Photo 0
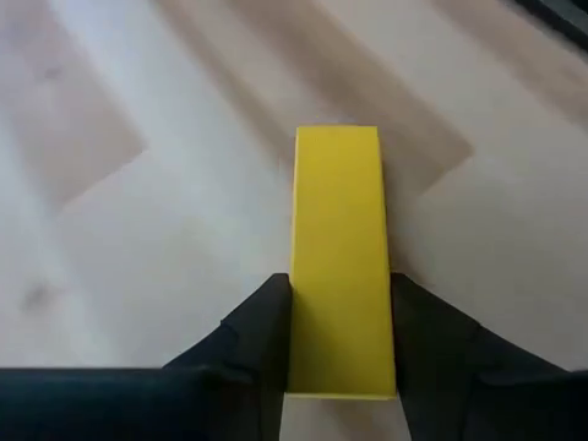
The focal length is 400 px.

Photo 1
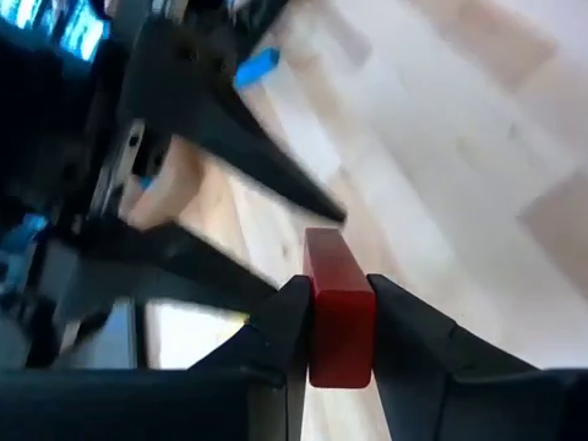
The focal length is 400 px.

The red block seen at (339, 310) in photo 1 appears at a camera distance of 0.088 meters.
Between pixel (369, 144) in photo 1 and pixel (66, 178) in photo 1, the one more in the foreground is pixel (66, 178) in photo 1.
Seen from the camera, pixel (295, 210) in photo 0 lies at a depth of 0.107 meters.
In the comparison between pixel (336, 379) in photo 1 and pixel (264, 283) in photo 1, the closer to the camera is pixel (336, 379) in photo 1.
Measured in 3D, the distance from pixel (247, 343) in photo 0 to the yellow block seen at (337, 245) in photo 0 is 0.043 meters.
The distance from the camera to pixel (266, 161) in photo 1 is 0.125 meters.
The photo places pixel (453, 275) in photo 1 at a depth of 0.276 meters.
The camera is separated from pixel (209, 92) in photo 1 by 0.121 meters.
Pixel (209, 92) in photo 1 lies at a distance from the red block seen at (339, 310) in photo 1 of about 0.076 meters.
